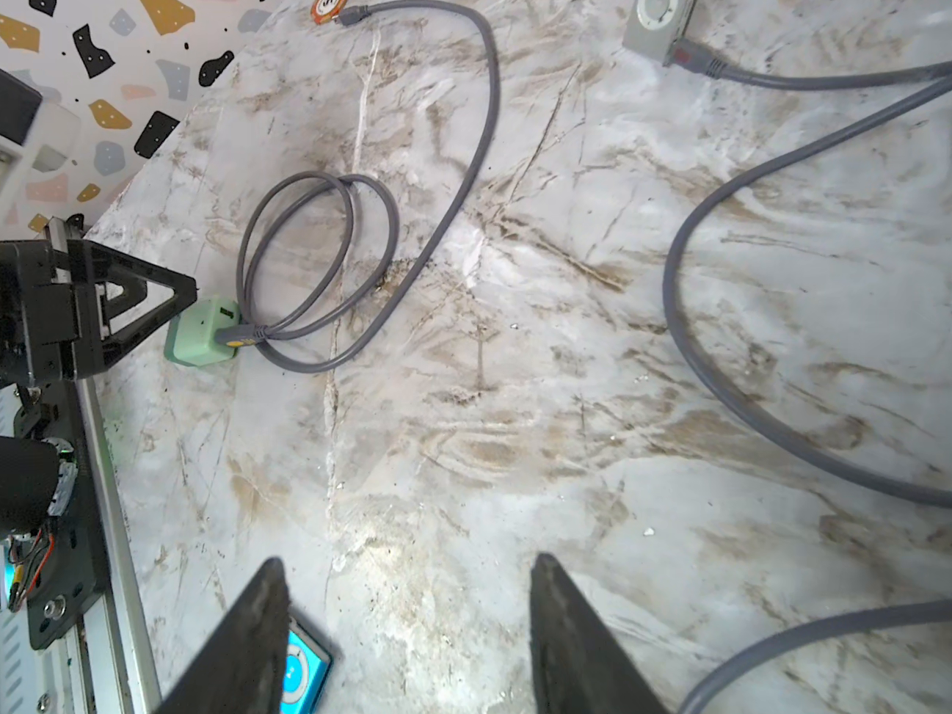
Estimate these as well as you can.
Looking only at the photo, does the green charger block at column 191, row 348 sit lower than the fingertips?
no
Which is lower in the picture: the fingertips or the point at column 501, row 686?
the point at column 501, row 686
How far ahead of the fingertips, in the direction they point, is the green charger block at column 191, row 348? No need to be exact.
approximately 22 centimeters
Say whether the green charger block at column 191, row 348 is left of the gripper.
yes
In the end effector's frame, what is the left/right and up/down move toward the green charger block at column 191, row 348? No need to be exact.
left 15 centimeters and down 9 centimeters
